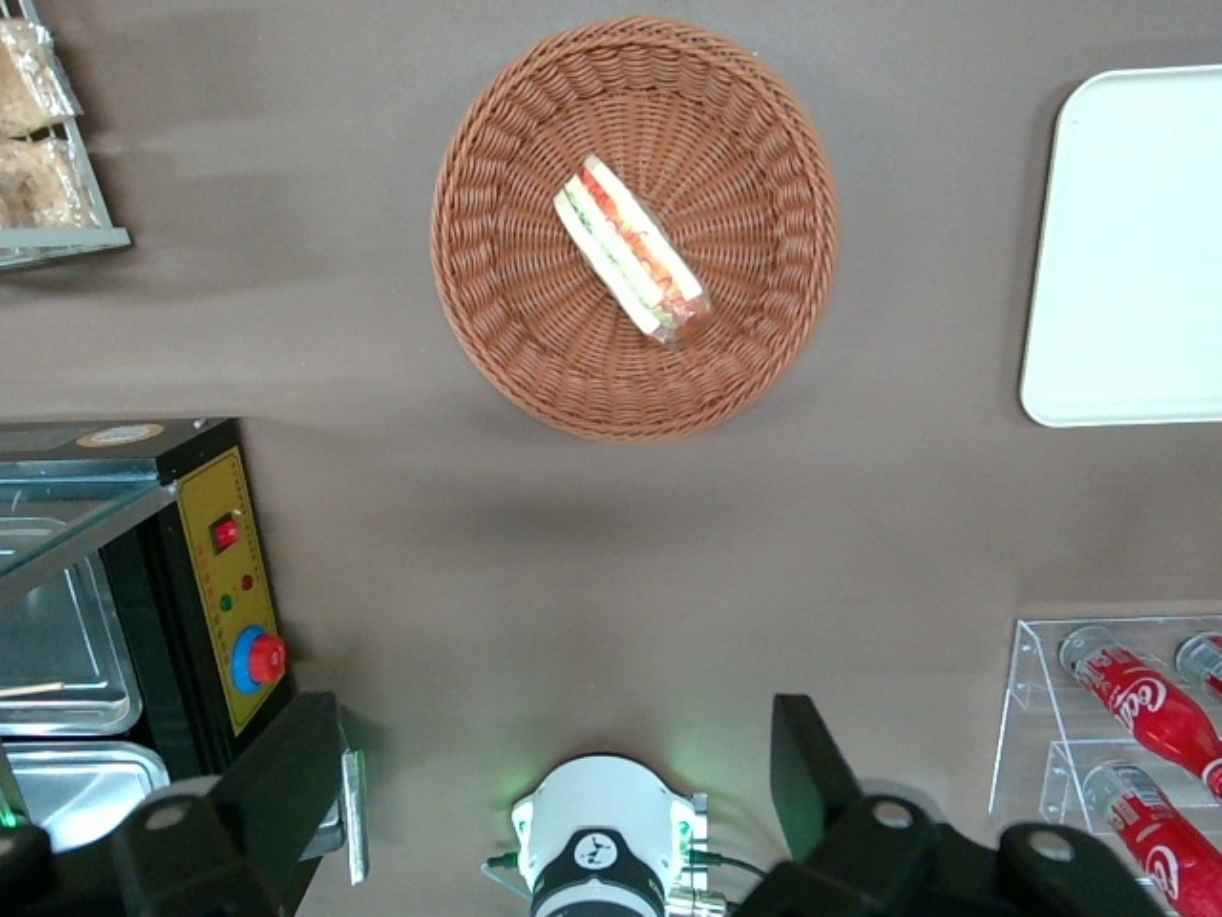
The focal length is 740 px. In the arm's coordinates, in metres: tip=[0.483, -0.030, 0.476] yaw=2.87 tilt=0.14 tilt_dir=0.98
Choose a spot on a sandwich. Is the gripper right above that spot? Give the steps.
Sandwich: pixel (636, 249)
Going straight down, the gripper lands at: (623, 364)
Gap right in the picture ≈ 0.013 m
Gap up in the picture ≈ 0.092 m
Picture right, in the arm's axes = (cos(yaw), sin(yaw)) = (cos(2.87), sin(2.87)) = (-0.963, 0.268)
Picture up, in the arm's axes = (-sin(yaw), cos(yaw)) = (-0.268, -0.963)
Move = gap right · picture right + gap up · picture up = 0.013 · (-0.963, 0.268) + 0.092 · (-0.268, -0.963) = (-0.037, -0.085) m
Goal = tip + move = (0.483, -0.030) + (-0.037, -0.085) = (0.446, -0.115) m
Distance to move = √((-0.037)² + (-0.085)²) = 0.093 m
Lined up (within 0.02 m)? 0.093 ≥ 0.02, so no
